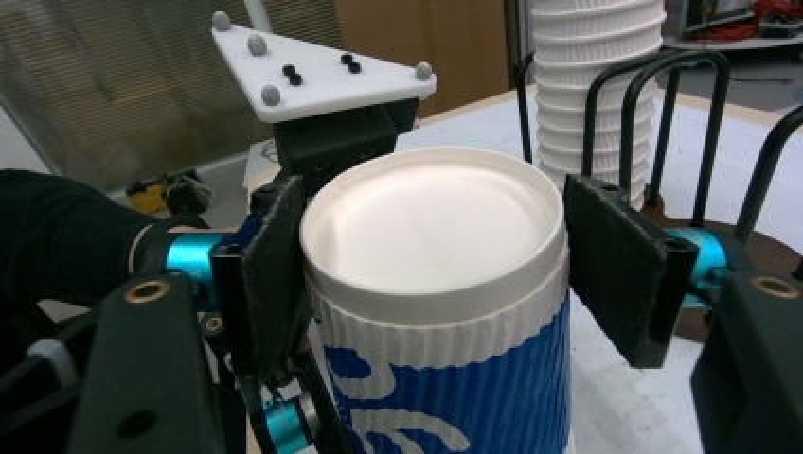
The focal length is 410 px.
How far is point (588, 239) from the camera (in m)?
0.094
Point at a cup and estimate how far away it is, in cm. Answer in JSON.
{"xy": [432, 231], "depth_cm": 9.2}
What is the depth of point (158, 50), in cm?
209.9
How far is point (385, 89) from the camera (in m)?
0.140
